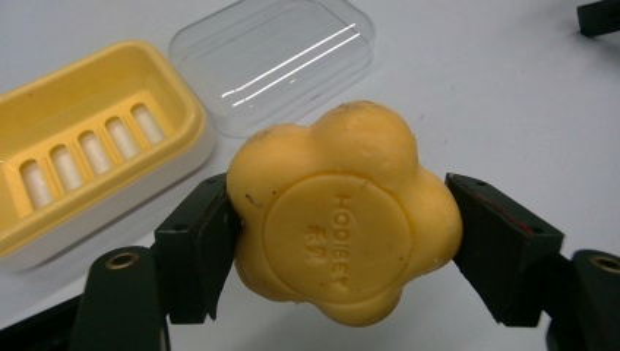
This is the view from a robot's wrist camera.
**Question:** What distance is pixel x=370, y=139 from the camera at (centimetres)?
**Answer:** 7.1

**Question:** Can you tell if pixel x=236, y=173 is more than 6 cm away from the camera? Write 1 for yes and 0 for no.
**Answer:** 1

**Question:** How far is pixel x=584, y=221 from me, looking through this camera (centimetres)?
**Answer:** 25.1

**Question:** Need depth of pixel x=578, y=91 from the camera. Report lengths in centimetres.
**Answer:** 31.9

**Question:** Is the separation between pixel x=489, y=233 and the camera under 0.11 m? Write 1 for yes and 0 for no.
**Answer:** 1

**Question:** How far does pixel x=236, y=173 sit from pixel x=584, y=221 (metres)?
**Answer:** 0.294

